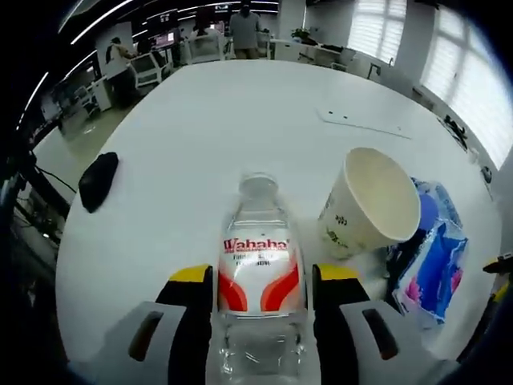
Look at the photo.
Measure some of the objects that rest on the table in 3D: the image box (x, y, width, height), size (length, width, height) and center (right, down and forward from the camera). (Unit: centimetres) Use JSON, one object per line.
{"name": "white paper cup", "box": [318, 148, 102, 111], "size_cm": [7.1, 7.1, 8.3], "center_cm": [8.4, 1.9, 11.8]}

